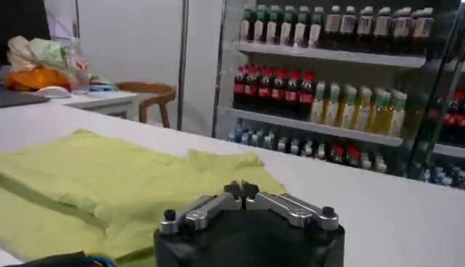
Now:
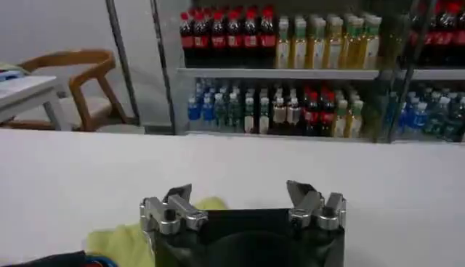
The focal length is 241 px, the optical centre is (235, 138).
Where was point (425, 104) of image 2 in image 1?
[450, 180]
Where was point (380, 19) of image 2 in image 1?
[406, 95]
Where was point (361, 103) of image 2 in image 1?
[385, 166]
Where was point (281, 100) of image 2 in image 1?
[309, 150]
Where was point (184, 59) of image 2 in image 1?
[232, 101]
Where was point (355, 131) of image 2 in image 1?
hidden
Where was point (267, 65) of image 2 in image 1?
[301, 118]
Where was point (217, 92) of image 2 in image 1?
[254, 133]
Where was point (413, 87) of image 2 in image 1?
[440, 163]
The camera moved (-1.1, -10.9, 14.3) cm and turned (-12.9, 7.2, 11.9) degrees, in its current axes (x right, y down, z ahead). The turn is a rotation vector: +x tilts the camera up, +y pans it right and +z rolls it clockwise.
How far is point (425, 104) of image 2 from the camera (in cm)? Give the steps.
Same point in image 1: (450, 180)
Lens distortion: small
Without the rotation = (450, 180) rotated by (12.9, -7.2, -11.9) degrees = (400, 86)
Shift in x = 400 - 425 = -25 px
Pixels from centre = 400 - 235 = 165 px
Depth = (focal length · move right - pixels from centre · move ahead) / shift = (241 · (-1.1) - 165 · 14.3) / (-25) = (-265.1 - 2359.5) / (-25) = -2624.6 / (-25) = 105.0 cm
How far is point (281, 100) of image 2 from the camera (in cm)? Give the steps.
Same point in image 1: (309, 150)
Lens distortion: small
Without the rotation = (309, 150) rotated by (12.9, -7.2, -11.9) degrees = (273, 84)
Shift in y = 84 - 100 = -16 px
Pixels from centre = 84 - 138 = -54 px
Depth = (focal length · move down - pixels from centre · move ahead) / shift = (241 · (-10.9) - (-54) · 14.3) / (-16) = (-2626.9 - (-772.2)) / (-16) = -1854.7 / (-16) = 115.9 cm
